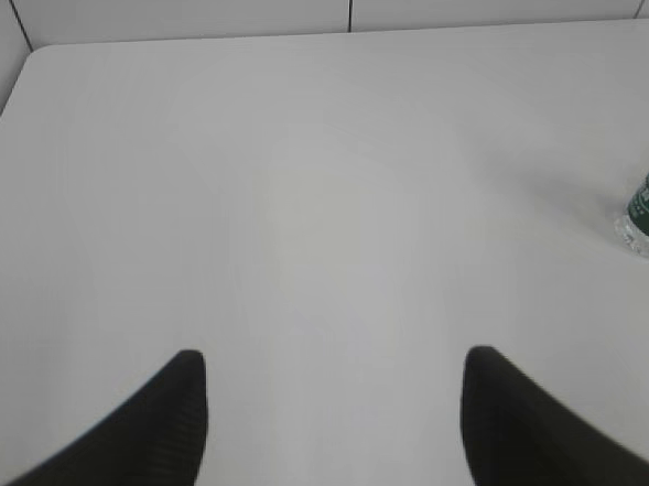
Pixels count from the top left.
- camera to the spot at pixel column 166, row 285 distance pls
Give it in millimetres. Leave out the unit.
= 450
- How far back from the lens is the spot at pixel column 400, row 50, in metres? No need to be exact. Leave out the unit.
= 0.69
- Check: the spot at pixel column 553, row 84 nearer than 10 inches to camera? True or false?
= False
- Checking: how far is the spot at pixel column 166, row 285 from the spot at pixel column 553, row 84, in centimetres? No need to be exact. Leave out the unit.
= 49
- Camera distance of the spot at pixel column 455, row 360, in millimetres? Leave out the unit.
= 405
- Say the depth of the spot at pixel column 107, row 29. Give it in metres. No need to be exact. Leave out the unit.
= 0.69
